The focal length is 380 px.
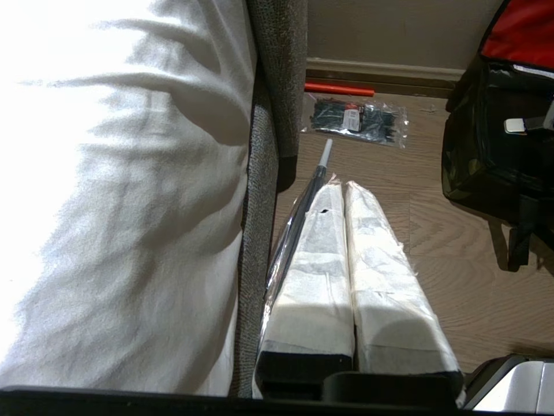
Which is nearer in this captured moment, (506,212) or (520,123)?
(520,123)

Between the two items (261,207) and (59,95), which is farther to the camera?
(261,207)

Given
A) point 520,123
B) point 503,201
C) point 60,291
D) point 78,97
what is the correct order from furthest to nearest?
point 503,201, point 520,123, point 78,97, point 60,291

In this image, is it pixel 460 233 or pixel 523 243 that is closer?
pixel 523 243

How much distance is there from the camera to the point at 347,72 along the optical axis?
814 mm

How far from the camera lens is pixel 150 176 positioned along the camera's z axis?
0.20 m

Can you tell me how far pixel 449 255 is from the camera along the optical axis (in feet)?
2.31

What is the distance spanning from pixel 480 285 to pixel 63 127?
723 mm

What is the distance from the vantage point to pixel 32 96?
166 mm

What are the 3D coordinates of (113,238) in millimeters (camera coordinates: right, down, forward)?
(-74, 14, 177)

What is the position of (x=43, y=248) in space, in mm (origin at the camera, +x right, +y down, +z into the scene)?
(-90, 16, 152)

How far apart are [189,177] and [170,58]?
70 millimetres

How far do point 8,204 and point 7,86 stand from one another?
5.1 centimetres

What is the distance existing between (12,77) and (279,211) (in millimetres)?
622

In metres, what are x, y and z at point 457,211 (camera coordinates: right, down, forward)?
(0.369, 0.006, 0.733)

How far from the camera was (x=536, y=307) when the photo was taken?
65.4 cm

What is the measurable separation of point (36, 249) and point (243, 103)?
0.831 ft

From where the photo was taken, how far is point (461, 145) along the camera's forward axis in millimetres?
681

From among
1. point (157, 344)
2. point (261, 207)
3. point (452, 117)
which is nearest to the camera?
point (157, 344)

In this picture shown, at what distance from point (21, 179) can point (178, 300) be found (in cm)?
11.1

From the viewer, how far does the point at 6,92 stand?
16.2 centimetres

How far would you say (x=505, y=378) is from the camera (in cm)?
44.6

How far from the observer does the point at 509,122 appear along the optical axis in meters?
0.61
